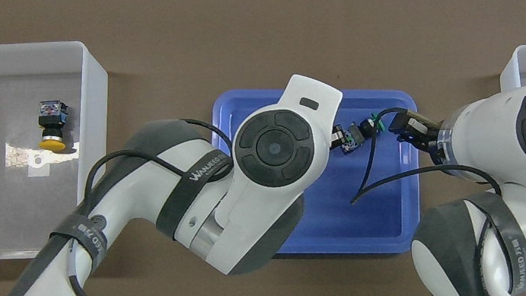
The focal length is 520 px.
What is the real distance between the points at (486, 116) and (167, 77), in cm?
61.2
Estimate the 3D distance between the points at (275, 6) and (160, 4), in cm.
20.4
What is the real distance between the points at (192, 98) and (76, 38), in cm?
23.4
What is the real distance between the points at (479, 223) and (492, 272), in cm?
4.4
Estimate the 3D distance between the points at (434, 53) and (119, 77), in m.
0.547
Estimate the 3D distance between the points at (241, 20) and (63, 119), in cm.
34.2
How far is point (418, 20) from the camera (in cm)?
92.2
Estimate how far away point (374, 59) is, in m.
0.909
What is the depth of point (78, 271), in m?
0.426
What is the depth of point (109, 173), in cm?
47.6
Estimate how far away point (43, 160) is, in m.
0.867
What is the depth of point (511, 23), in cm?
92.4
